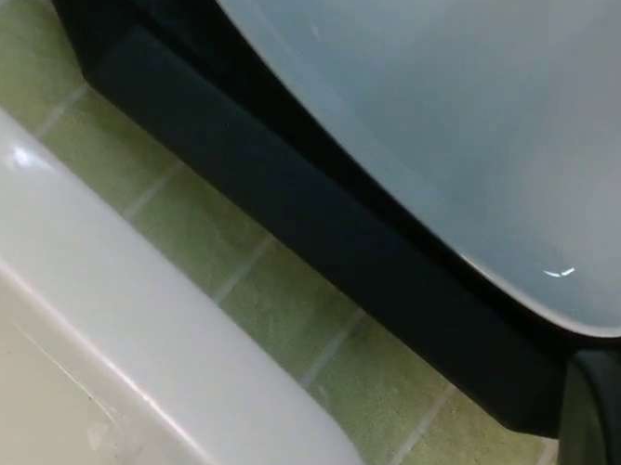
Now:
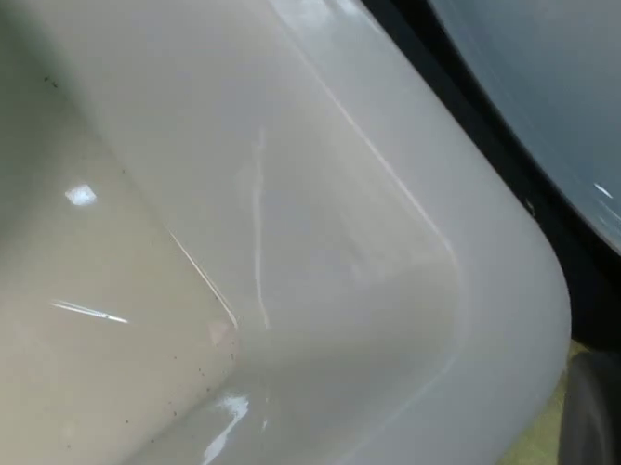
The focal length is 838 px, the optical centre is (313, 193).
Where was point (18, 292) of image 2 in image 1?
out of view
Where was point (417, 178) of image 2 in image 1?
[173, 400]
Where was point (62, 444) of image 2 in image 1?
out of view
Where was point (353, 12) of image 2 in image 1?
[71, 198]
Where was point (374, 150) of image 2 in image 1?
[115, 375]
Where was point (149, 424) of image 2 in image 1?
out of view
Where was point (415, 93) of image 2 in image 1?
[160, 287]
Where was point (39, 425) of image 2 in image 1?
out of view
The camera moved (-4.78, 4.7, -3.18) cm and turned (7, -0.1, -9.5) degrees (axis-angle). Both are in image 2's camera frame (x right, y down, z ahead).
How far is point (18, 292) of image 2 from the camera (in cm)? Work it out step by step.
Match in image 1: out of view, so can't triangulate
Estimated depth ≈ 27.1 cm
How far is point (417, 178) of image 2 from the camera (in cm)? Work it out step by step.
Match in image 1: (173, 400)
Lens distortion: small
With the camera's turn undone = (173, 400) rotated by (-7, 0.1, 9.5) degrees = (127, 485)
Parallax in y = 485 − 178 = 307 px
Pixels from centre = 485 − 193 = 292 px
Depth = (focal length × move down − pixels from centre × move ahead) / parallax = (838 × 4.7 − 292 × (-3.18)) / 307 = (3938.6 − (-928.56)) / 307 = 4867.16 / 307 = 15.9 cm
